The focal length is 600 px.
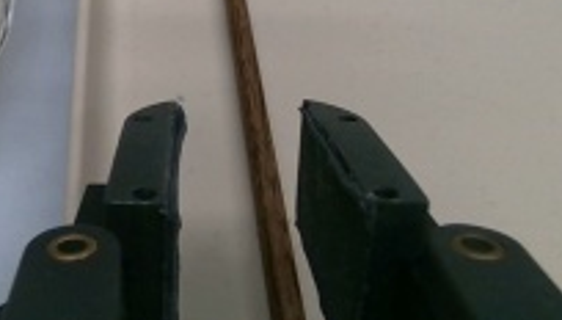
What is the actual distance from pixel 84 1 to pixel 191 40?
0.097ft

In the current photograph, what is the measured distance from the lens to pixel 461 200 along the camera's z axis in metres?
0.145

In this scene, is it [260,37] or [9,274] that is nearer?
[9,274]

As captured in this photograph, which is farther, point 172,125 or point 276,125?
point 276,125

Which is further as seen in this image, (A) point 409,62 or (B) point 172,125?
(A) point 409,62

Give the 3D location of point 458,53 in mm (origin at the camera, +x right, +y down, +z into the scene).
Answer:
(47, -29, 170)

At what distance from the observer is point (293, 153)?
140 mm

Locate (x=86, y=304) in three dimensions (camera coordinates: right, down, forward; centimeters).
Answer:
(-2.0, 1.5, 5.9)

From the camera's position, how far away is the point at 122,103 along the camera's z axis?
136 mm

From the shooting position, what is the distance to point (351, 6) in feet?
0.559

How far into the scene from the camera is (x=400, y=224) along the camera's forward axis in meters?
0.076

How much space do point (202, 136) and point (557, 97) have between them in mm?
96

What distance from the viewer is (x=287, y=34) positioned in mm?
160

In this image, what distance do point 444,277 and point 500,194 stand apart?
0.279ft

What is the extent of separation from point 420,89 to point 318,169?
78 millimetres

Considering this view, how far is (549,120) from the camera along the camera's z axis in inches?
6.48

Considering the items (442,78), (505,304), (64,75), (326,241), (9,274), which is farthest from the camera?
(442,78)

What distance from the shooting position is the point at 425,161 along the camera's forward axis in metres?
0.148

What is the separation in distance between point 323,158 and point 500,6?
120 mm

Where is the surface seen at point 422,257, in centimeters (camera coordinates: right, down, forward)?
(1.6, 1.1, 7.6)

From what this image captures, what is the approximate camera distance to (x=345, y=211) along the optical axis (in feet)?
0.266

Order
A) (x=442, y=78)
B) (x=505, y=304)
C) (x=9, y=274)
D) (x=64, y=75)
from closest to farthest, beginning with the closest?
1. (x=505, y=304)
2. (x=9, y=274)
3. (x=64, y=75)
4. (x=442, y=78)
